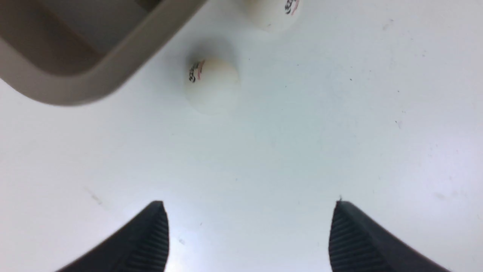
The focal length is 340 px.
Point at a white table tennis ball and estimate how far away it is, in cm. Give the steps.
Position in the image: (212, 83)
Edge pixels: (212, 58), (212, 115)
Size in the image = 115 - 58 = 57 px
Physical size ≈ 4.2 cm
Depth = focal length · physical size / size in the image = 340 · 4.2 / 57 = 25.1 cm
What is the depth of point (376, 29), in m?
0.283
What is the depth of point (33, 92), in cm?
16.6
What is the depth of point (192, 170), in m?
0.268
